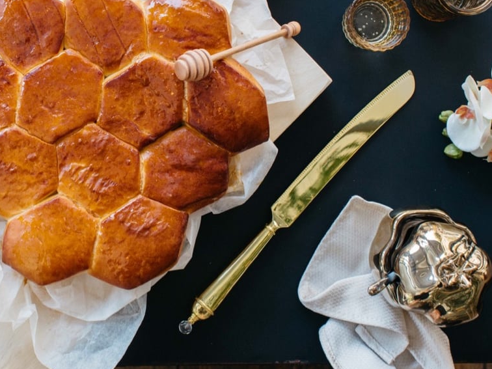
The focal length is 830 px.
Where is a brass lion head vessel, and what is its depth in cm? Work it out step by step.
Location: (430, 266)
Edges: (382, 226), (479, 305)
Apparent size = sqrt((479 - 382)**2 + (305 - 226)**2) = 125 px
Actual size ~ 12.4 cm
Distance = focal length * actual size / apparent size = 830 * 12.4 / 125 = 82.3 cm
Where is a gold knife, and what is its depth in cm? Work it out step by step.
Location: (305, 190)
Edges: (181, 330), (410, 73)
Apparent size = sqrt((410 - 181)**2 + (330 - 73)**2) = 344 px
Actual size ~ 37.5 cm
Distance = focal length * actual size / apparent size = 830 * 37.5 / 344 = 90.5 cm
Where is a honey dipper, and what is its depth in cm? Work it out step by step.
Location: (204, 60)
Edges: (174, 72), (300, 27)
Apparent size = sqrt((300 - 174)**2 + (72 - 27)**2) = 134 px
Actual size ~ 12.5 cm
Distance = focal length * actual size / apparent size = 830 * 12.5 / 134 = 77.4 cm
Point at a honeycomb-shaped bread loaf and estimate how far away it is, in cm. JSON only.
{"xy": [84, 131], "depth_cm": 80.7}
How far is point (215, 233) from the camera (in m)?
0.913
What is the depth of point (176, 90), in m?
0.807
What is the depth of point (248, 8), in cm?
86.3
